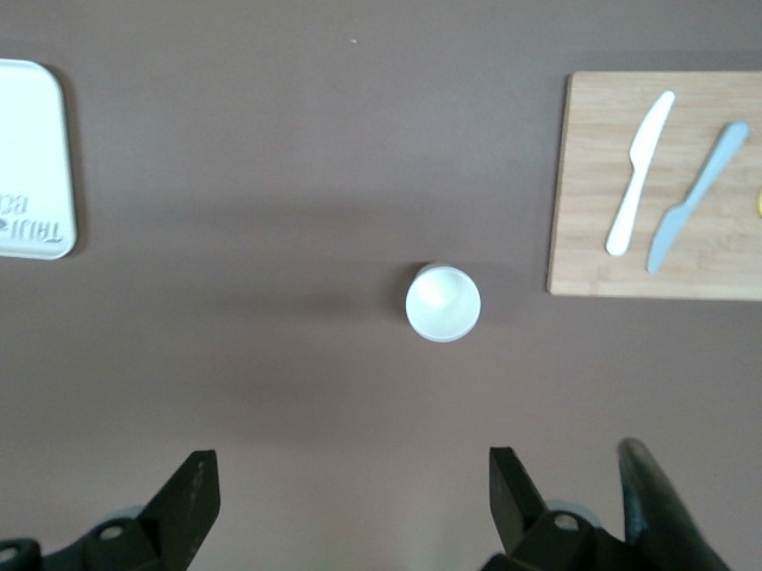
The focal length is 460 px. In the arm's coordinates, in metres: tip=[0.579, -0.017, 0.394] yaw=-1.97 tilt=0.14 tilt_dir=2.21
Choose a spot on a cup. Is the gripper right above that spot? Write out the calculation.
Cup: at (443, 303)
Going straight down, the gripper lands at: (395, 259)
Offset right in the picture ~ 0.053 m
Offset up in the picture ~ -0.042 m
Picture right, in the arm's axes = (cos(yaw), sin(yaw)) = (cos(-1.97), sin(-1.97)) = (-0.389, -0.921)
Picture up, in the arm's axes = (-sin(yaw), cos(yaw)) = (0.921, -0.389)
Move = offset right * picture right + offset up * picture up = 0.053 * (-0.389, -0.921) + (-0.042) * (0.921, -0.389) = (-0.059, -0.032) m
New position = tip + move = (0.579, -0.017) + (-0.059, -0.032) = (0.520, -0.049) m
Length of the move = sqrt((-0.059)**2 + (-0.032)**2) = 0.067 m
Lined up (within 0.02 m)? 0.067 >= 0.02, so no
